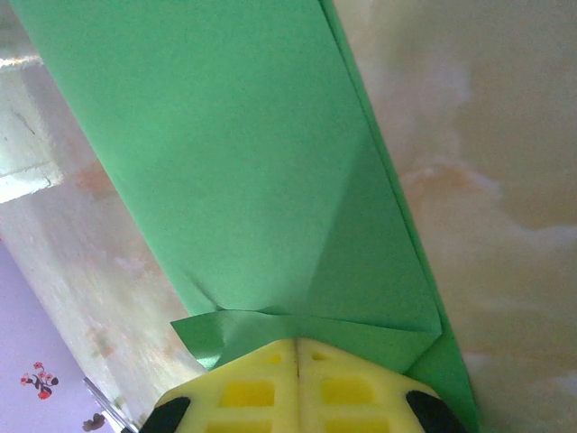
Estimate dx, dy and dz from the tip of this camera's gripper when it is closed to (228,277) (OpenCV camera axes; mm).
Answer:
(-20, -19, 11)

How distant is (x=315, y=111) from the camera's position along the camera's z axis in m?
0.059

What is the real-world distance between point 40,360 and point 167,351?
0.620m

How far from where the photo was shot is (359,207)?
62mm

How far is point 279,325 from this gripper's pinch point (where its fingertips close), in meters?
0.009

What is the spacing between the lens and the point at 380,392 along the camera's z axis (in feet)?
0.213

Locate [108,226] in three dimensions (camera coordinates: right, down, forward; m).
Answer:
(-0.084, 0.004, 0.160)

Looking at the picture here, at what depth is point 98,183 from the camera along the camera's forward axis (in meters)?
0.144

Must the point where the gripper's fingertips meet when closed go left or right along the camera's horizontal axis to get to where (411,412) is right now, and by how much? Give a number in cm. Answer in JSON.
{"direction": "right", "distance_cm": 1.8}

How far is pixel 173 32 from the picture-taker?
0.239ft

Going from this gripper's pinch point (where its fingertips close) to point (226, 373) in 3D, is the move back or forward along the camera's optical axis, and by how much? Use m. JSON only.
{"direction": "back", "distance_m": 0.021}

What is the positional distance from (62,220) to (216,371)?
0.192 meters

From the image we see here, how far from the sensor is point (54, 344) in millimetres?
645

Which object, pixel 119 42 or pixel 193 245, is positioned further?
pixel 193 245

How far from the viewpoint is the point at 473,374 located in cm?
6.1

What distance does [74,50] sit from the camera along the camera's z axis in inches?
4.15

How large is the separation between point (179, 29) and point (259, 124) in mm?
26

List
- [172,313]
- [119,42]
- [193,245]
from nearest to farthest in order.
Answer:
[119,42]
[193,245]
[172,313]

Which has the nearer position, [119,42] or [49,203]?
[119,42]

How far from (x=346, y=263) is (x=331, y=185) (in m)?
0.017

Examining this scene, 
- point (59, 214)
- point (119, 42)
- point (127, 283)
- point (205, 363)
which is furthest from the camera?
point (59, 214)

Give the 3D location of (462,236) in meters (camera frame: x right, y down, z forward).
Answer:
(0.025, 0.003, 0.052)

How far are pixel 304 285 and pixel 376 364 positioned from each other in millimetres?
23

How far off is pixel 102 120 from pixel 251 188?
0.068 metres

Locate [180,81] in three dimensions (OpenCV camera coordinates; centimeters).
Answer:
(-2.5, -3.0, 7.8)

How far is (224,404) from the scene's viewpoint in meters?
0.068

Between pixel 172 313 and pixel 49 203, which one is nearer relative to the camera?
pixel 172 313
